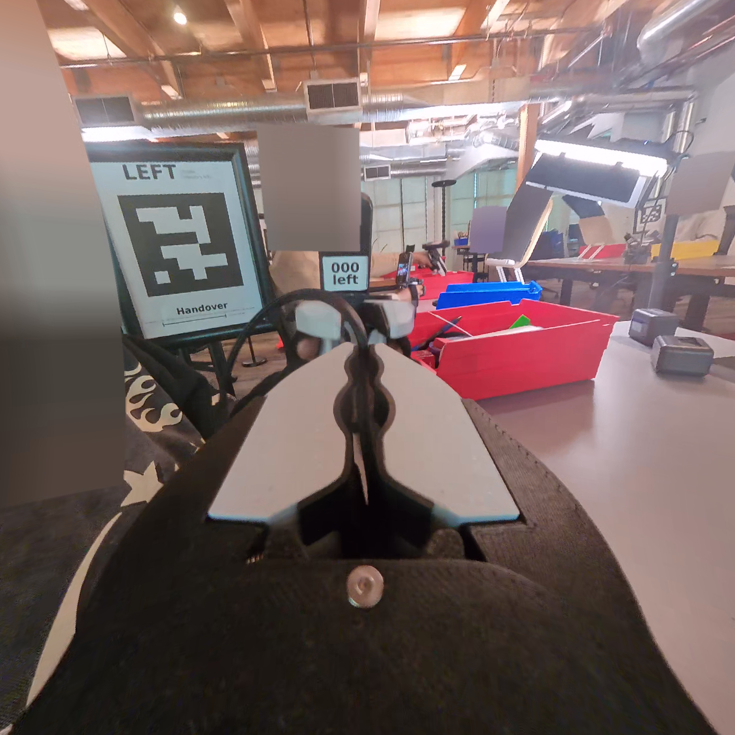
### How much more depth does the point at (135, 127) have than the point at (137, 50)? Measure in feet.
1.8

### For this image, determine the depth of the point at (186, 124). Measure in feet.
12.6

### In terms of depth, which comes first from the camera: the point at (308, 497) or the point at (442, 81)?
point at (308, 497)

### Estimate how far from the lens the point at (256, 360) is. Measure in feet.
10.4

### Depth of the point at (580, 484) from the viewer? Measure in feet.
1.0

